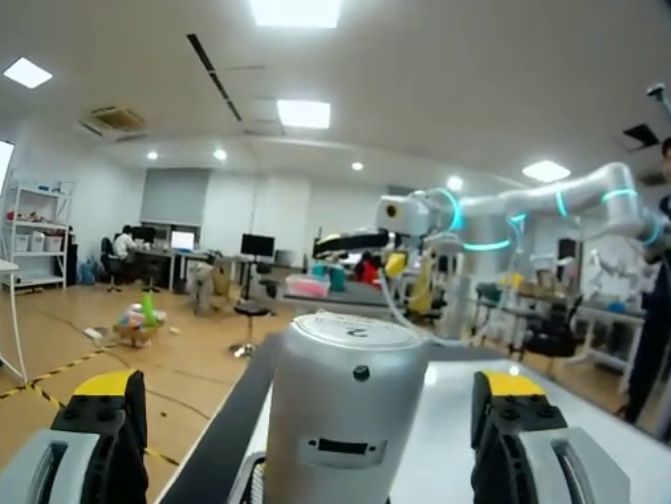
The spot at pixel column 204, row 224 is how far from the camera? 4.821 m.
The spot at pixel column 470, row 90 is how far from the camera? 2.136 m.
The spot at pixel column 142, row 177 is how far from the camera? 4.803 m.
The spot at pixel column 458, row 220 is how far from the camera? 0.544 m.
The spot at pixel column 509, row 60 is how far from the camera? 1.533 m.
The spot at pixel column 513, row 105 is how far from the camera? 2.120 m.
